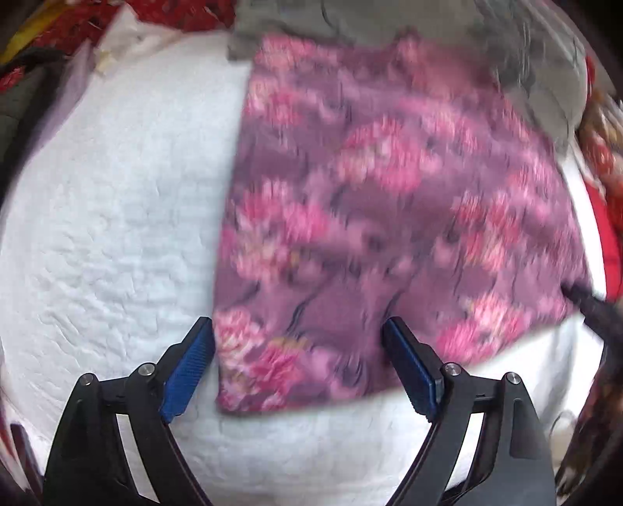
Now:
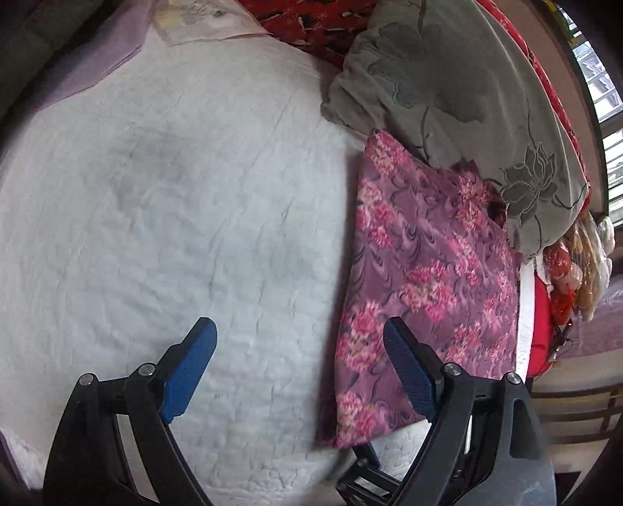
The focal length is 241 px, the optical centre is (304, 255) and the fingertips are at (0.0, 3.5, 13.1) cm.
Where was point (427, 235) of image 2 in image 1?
[363, 103]
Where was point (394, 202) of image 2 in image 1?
[300, 86]
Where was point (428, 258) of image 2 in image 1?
[367, 120]
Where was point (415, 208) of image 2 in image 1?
[338, 85]
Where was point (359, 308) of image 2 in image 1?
[251, 189]
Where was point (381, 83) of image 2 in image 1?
[265, 7]
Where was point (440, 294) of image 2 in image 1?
[399, 150]
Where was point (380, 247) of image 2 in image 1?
[280, 125]
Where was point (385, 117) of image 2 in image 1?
[283, 29]
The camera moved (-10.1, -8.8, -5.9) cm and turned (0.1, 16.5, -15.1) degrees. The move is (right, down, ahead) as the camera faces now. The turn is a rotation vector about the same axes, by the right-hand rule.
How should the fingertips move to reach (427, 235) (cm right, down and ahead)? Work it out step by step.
In image 1: (363, 103)
Lens distortion: too large to triangulate
Depth ≈ 21.6 cm
Right of the camera ≈ 12.2 cm
Down from the camera ≈ -2.0 cm
Offset = (right, down, depth) − fingertips = (12.2, -2.0, 21.6) − (0.0, 3.5, 13.1) = (12.2, -5.5, 8.5) cm
Between the fingers? no
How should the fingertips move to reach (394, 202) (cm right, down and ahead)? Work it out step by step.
In image 1: (300, 86)
Lens distortion: too large to triangulate
Depth ≈ 21.0 cm
Right of the camera ≈ 8.3 cm
Down from the camera ≈ -4.9 cm
Offset = (right, down, depth) − fingertips = (8.3, -4.9, 21.0) − (0.0, 3.5, 13.1) = (8.3, -8.4, 7.9) cm
Between the fingers? no
